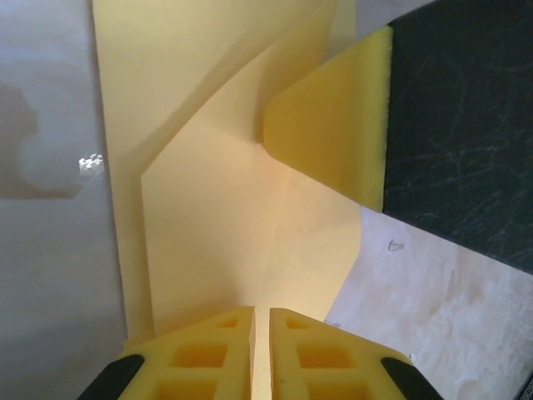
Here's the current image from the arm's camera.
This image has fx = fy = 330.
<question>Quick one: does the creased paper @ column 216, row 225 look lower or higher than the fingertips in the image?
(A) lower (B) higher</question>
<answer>(B) higher</answer>
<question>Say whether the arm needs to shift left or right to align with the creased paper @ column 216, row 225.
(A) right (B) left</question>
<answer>(B) left</answer>
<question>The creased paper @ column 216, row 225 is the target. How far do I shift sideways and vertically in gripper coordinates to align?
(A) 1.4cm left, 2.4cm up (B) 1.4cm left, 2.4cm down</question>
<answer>(A) 1.4cm left, 2.4cm up</answer>
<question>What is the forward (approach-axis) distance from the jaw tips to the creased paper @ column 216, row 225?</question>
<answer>1.4cm</answer>
